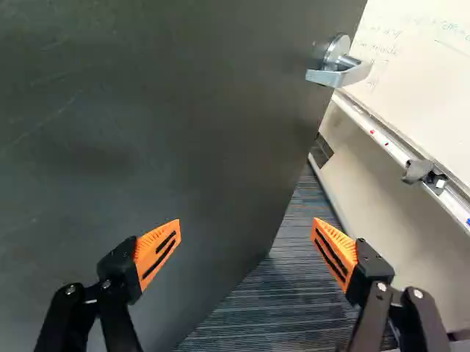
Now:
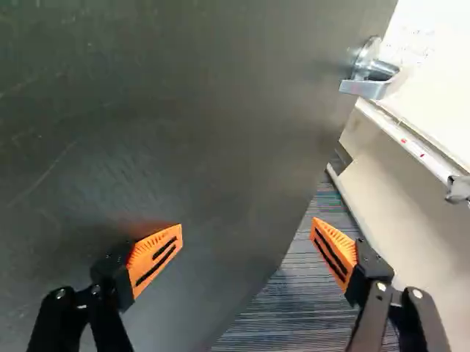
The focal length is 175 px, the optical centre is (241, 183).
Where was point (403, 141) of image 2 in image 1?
[372, 132]
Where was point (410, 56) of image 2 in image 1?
[379, 54]
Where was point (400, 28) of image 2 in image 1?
[372, 29]
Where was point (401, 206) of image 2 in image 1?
[372, 193]
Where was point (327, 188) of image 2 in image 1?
[310, 180]
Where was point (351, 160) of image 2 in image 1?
[332, 153]
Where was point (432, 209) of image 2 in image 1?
[398, 194]
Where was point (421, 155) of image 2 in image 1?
[386, 143]
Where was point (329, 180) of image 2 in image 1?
[312, 172]
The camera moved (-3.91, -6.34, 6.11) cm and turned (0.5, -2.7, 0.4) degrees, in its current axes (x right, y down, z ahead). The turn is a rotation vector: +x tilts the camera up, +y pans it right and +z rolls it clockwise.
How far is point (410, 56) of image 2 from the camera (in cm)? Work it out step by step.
Same point in image 1: (379, 54)
Lens distortion: too large to triangulate
Depth by eye ~ 75.9 cm
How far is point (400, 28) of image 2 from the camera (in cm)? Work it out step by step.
Same point in image 1: (372, 29)
Lens distortion: too large to triangulate
Depth by eye ~ 79.7 cm
